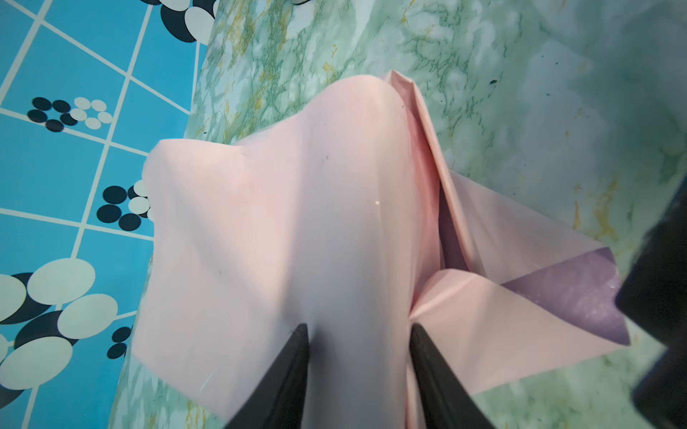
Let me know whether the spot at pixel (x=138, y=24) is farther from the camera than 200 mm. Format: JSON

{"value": true}

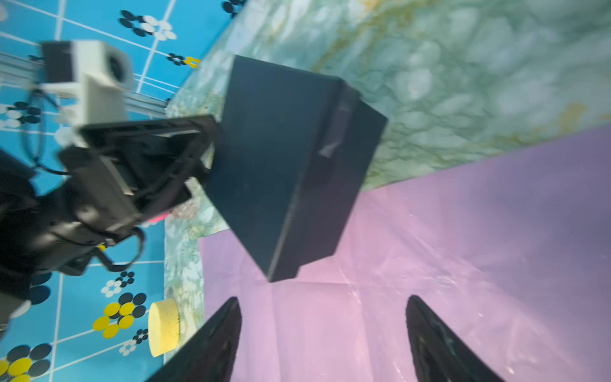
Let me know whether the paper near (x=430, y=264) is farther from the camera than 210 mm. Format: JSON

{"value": false}

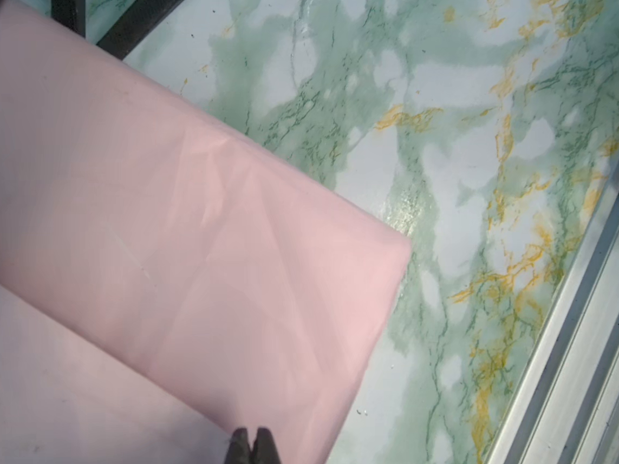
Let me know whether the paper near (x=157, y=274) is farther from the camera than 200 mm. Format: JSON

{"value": false}

